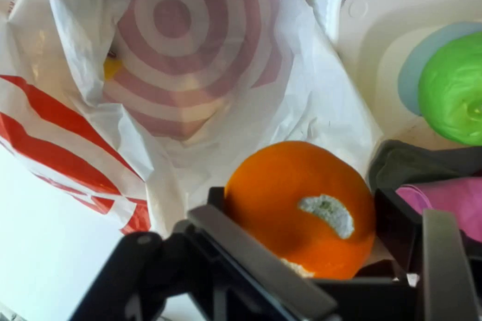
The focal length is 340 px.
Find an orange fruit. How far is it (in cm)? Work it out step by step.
Position in the image: (274, 181)
Edges: (247, 158), (368, 255)
Span in pixels = √((368 - 247)² + (255 - 158)²) = 155 px
True span ≈ 6.7 cm
Distance = focal length · true span / span in pixels = 340 · 6.7 / 155 = 14.7 cm
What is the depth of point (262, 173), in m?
0.143
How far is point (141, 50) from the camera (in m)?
0.409
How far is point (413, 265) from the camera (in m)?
0.129
